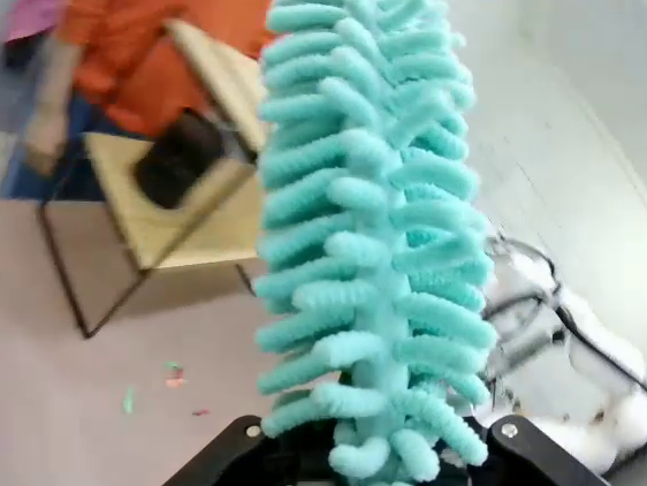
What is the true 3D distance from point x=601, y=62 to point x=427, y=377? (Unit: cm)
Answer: 378.1
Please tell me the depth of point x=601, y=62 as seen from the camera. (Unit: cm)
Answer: 268.8
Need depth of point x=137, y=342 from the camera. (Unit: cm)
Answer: 53.1
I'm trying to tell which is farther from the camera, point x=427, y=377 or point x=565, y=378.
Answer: point x=565, y=378
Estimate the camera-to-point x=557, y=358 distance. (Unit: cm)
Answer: 337.3
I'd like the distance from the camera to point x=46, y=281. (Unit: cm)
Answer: 45.5
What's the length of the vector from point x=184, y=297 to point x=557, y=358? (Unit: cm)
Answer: 376.5
